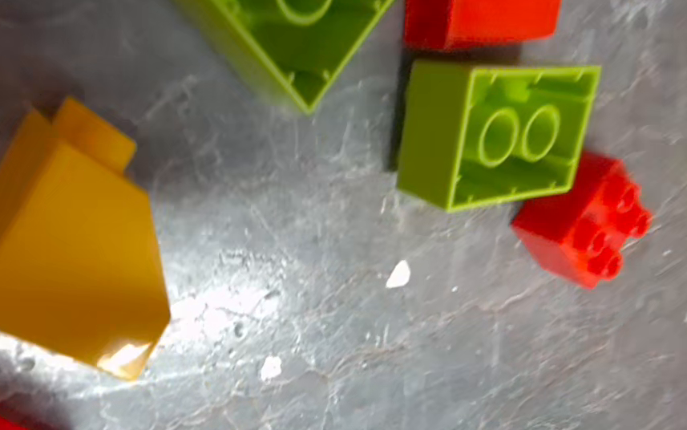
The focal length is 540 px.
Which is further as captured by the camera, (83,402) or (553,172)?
(553,172)

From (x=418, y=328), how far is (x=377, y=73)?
83mm

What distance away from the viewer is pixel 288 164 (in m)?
0.136

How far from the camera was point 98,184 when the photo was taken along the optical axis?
7.7 cm

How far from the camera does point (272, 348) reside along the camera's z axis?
0.494 feet

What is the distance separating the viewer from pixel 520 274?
213 millimetres

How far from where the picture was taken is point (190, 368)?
0.135 metres

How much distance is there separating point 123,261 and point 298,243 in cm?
6.6

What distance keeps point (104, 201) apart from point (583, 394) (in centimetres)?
26.0

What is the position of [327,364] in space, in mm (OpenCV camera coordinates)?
(-6, 43, 165)

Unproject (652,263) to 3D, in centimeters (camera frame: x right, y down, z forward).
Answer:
(13.5, 2.2, 27.2)

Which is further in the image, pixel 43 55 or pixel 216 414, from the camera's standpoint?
pixel 216 414

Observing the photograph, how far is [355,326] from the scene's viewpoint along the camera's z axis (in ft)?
0.551

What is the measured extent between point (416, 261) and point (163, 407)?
3.42 inches

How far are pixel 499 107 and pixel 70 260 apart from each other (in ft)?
0.354

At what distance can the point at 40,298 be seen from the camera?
7.6cm

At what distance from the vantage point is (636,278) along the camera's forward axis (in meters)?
0.269

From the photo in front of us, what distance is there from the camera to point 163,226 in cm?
11.9

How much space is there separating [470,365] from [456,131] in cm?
10.5

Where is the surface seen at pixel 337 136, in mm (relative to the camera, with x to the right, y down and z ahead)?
(-3, -18, 143)

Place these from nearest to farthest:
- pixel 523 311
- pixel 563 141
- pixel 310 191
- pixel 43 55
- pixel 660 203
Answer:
pixel 43 55, pixel 310 191, pixel 563 141, pixel 523 311, pixel 660 203

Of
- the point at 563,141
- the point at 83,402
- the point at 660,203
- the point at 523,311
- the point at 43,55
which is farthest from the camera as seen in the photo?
the point at 660,203

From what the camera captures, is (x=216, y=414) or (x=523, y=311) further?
(x=523, y=311)
